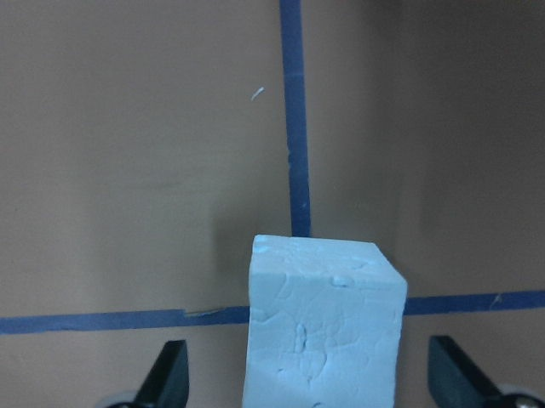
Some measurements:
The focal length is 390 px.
If I'm looking through this camera, how far away is the spot at pixel (229,82)? Reply in plain English.

191 millimeters, roughly.

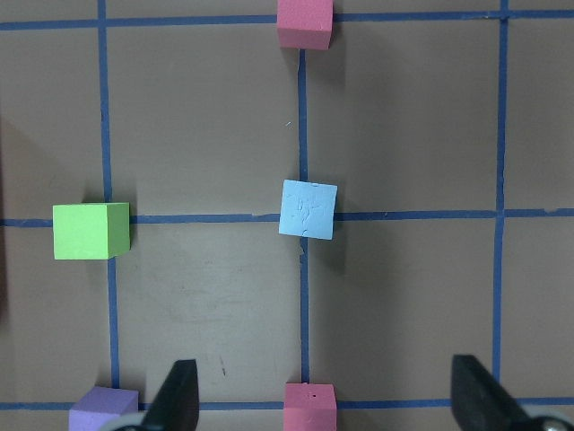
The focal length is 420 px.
If I'm looking through this camera, how far away is the spot at pixel (261,298)? Reply in plain English.

519 millimeters, roughly.

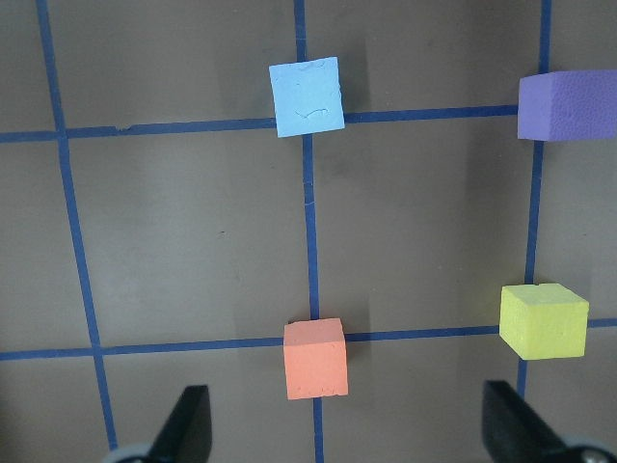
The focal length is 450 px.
If I'm looking through this camera, how far away is the spot at pixel (424,217)? Reply in plain English.

473 millimeters, roughly.

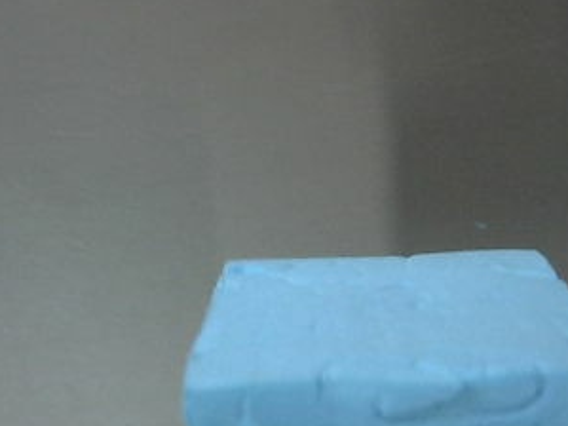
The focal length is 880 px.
If I'm looking through this camera, how far away is the spot at pixel (240,29)? Reply in plain English.

244 millimeters, roughly.

